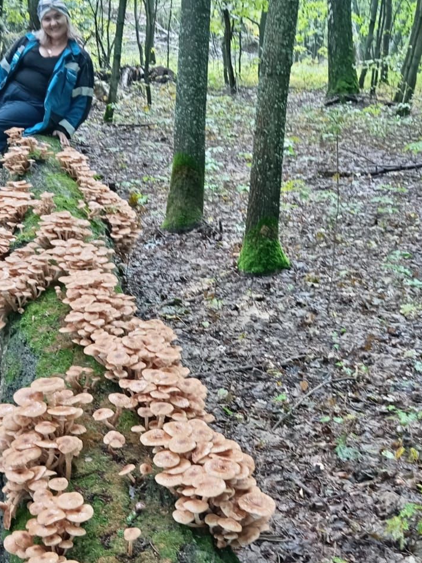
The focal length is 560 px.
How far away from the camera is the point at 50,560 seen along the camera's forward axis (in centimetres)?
217

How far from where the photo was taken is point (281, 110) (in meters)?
6.76

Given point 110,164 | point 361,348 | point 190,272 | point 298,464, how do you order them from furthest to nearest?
point 110,164 → point 190,272 → point 361,348 → point 298,464

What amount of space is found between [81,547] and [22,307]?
2.47 metres

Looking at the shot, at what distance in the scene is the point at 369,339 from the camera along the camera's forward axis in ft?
17.9

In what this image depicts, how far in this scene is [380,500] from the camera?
143 inches

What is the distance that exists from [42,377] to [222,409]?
1.70 meters

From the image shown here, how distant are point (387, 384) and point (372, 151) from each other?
8522mm

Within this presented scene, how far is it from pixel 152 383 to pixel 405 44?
36675mm

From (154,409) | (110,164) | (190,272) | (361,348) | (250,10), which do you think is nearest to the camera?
(154,409)

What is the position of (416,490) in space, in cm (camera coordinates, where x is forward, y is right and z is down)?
(366, 142, 144)

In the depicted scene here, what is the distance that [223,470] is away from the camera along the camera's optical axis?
2.53 meters

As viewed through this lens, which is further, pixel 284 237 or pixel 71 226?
pixel 284 237

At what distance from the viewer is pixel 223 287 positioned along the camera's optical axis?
6.71 meters

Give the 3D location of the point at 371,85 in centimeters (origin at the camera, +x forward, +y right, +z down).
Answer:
(1897, 529, -635)

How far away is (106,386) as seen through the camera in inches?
138

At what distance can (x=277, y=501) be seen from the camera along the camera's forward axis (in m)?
3.74

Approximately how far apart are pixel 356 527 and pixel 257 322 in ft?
9.07

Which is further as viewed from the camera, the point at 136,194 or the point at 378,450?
the point at 136,194

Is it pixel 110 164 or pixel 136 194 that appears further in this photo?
pixel 110 164

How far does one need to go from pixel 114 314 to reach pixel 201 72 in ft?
17.7

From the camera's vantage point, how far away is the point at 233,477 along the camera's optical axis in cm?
250

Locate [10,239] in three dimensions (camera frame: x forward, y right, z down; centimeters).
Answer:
(563, -197, -39)
